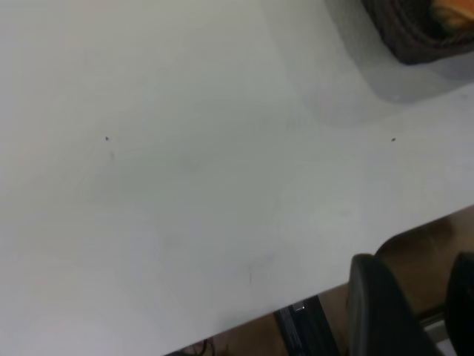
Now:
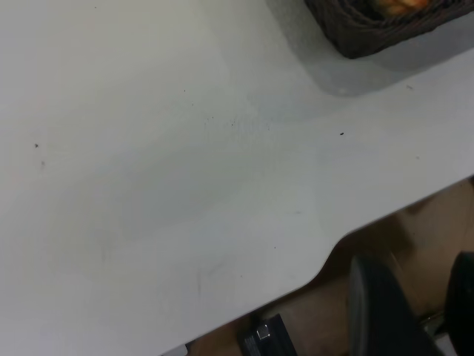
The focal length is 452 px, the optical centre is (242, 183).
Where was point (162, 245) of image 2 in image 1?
[217, 237]
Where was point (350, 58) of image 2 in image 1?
[407, 64]
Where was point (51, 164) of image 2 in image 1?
[120, 157]
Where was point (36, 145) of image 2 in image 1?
[107, 138]
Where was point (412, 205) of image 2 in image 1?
[458, 214]
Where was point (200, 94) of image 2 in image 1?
[257, 96]
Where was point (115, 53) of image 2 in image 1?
[179, 52]
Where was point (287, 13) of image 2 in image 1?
[346, 16]
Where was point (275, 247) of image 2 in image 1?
[321, 246]
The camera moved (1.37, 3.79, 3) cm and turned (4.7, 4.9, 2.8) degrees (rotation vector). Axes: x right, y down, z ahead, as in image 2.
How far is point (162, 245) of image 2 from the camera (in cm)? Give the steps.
In image 1: (217, 237)
Lens distortion: small
With the camera's turn undone = (217, 237) rotated by (-4.7, -4.9, -2.8) degrees = (181, 278)
Disparity in y = 278 - 245 = 33 px
Pixels from centre = 278 - 183 = 95 px
Depth = (focal length * move down - pixels from centre * move ahead) / disparity = (452 * 3.79 - 95 * 3) / 33 = (1713.08 - 285) / 33 = 1428.08 / 33 = 43.3 cm
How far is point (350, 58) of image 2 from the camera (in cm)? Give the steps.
In image 1: (407, 64)
Lens distortion: small
With the camera's turn undone = (407, 64) rotated by (-4.7, -4.9, -2.8) degrees = (357, 99)
Disparity in y = 99 - 58 = 41 px
Pixels from centre = 99 - 183 = -84 px
Depth = (focal length * move down - pixels from centre * move ahead) / disparity = (452 * 3.79 - (-84) * 3) / 41 = (1713.08 - (-252)) / 41 = 1965.08 / 41 = 47.9 cm
